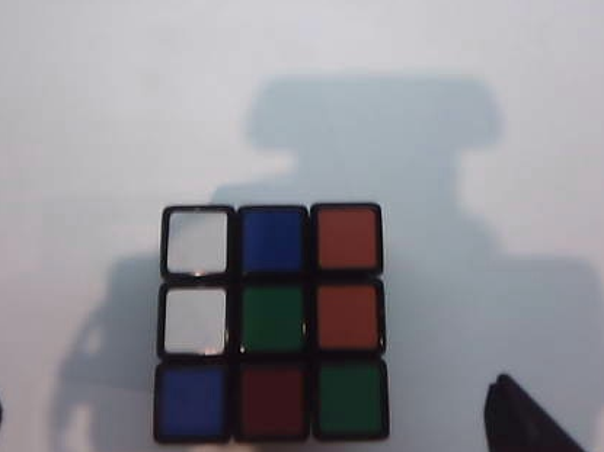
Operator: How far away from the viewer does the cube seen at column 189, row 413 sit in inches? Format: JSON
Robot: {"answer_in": 6.3}
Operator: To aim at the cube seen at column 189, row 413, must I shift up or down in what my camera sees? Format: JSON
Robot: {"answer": "down"}
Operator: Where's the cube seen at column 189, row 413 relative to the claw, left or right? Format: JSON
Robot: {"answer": "left"}
